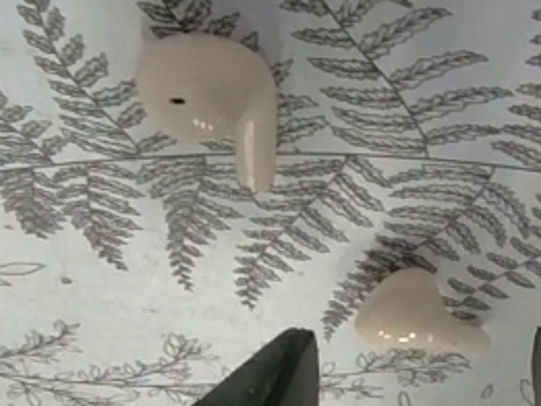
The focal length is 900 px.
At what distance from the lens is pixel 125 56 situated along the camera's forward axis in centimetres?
13.6

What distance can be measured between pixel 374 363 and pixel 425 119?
0.070 meters

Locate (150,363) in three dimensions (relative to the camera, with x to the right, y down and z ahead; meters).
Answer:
(-0.024, 0.034, 0.196)

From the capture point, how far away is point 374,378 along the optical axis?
19.4 centimetres

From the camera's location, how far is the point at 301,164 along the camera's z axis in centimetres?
14.9

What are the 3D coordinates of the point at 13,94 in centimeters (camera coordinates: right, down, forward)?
(-3.7, -1.6, 14.4)

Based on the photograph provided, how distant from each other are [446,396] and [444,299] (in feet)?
0.119

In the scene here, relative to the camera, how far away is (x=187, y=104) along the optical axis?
125 mm

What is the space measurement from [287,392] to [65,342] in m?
0.091

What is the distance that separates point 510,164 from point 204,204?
0.173 ft

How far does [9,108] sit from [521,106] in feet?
0.257

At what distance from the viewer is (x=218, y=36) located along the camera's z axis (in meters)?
0.128

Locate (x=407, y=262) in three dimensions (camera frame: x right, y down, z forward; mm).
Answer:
(26, 11, 165)

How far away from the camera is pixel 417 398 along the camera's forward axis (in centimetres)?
20.0

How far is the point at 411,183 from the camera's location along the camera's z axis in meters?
0.150

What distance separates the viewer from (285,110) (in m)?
0.141

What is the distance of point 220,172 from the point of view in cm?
15.2
